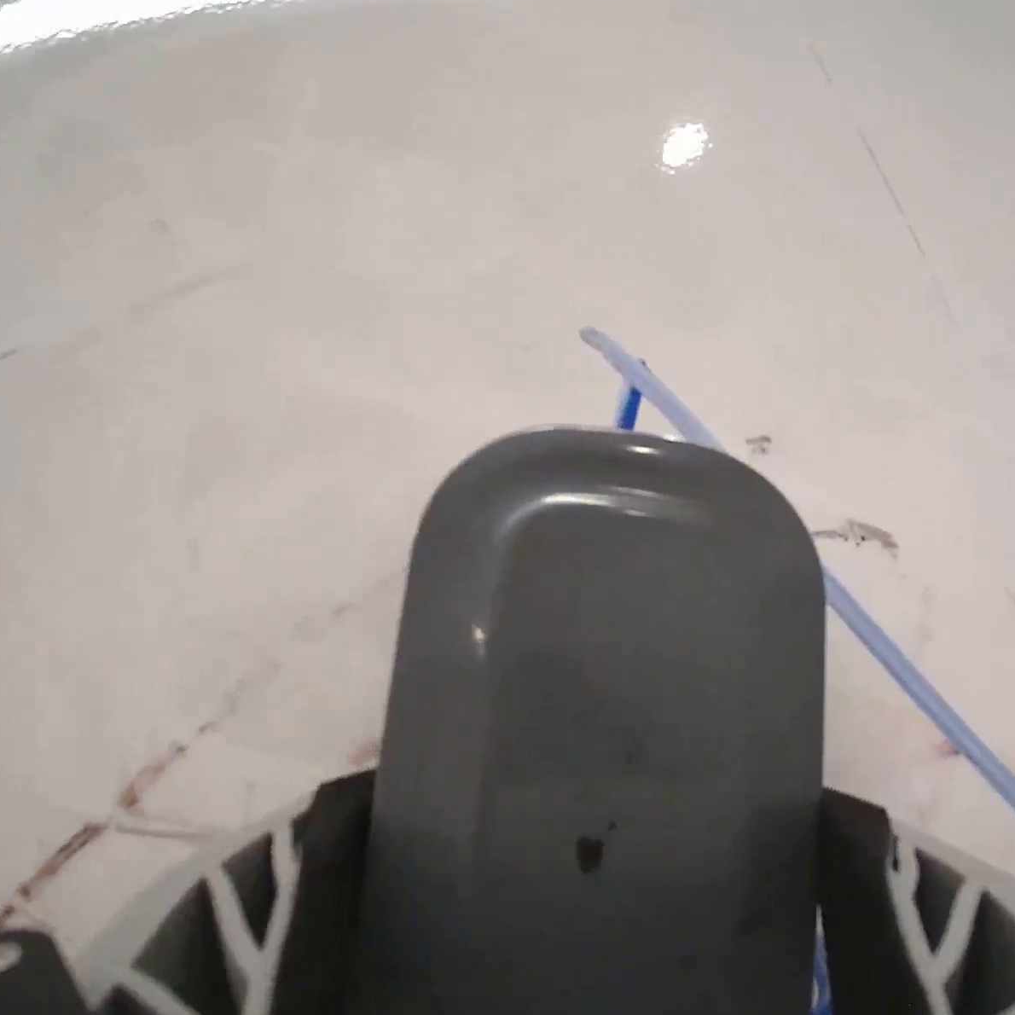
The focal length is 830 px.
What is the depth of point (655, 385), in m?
0.14
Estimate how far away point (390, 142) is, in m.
0.14
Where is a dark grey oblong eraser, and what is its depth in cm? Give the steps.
Position in the image: (581, 973)
Opposite edges: (364, 891), (813, 927)
Apparent size = √((813 - 364)² + (927 - 891)²) = 450 px
True size ≈ 5.5 cm
Distance = focal length × true size / apparent size = 830 × 5.5 / 450 = 10.1 cm
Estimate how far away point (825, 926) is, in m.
0.10
